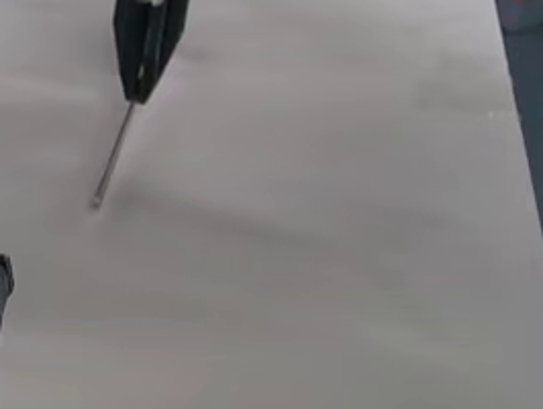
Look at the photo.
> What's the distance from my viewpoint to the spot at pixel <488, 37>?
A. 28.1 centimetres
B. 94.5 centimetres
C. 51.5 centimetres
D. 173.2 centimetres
C
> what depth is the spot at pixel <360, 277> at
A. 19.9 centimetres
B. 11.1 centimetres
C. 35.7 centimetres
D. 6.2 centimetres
C
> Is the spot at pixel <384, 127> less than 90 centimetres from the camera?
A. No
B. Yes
B
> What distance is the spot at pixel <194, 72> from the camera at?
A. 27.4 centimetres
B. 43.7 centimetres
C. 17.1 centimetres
B
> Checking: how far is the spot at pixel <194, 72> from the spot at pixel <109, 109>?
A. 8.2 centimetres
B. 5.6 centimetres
B
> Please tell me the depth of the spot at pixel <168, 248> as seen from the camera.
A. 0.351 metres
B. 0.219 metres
A
